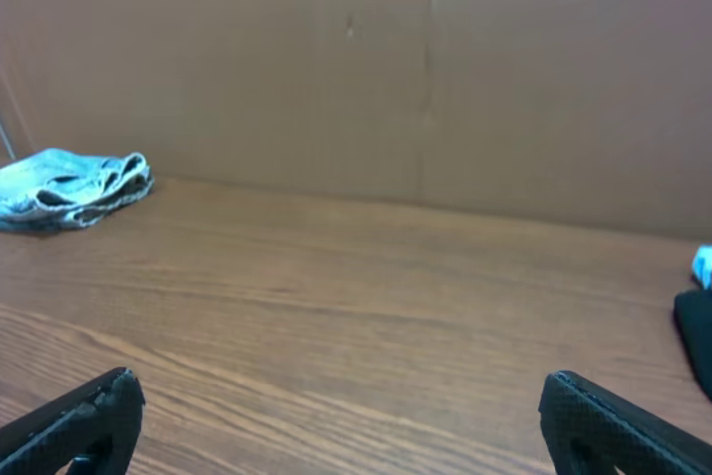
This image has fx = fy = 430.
In a straight line, how far is the black garment at (700, 322) from the fingertips? Use cm. Answer in JSON. Answer: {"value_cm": 40.6}
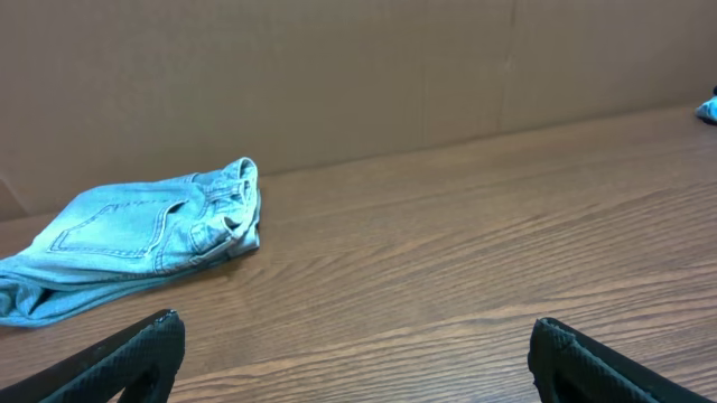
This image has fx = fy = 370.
In a straight line, how far is the denim at (140, 233) from the fingertips? Use cm. Answer in JSON. Answer: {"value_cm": 41.4}
